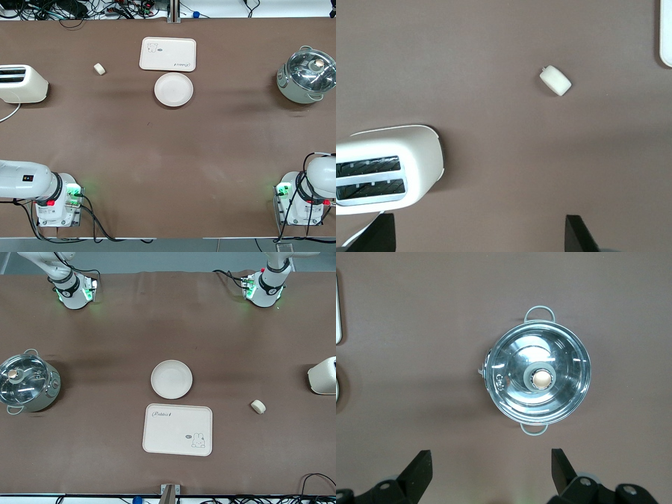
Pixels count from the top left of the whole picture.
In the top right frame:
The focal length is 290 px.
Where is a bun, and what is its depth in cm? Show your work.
Position in the image: (556, 81)
Edges: (542, 68), (567, 91)
Apparent size = sqrt((567 - 542)^2 + (91 - 68)^2) = 34 px
Real size: about 7.0 cm
Distance from the camera = focal length * real size / apparent size = 290 * 7.0 / 34 = 59.7 cm
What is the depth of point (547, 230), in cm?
66.5
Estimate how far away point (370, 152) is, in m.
0.512
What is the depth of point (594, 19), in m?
0.597
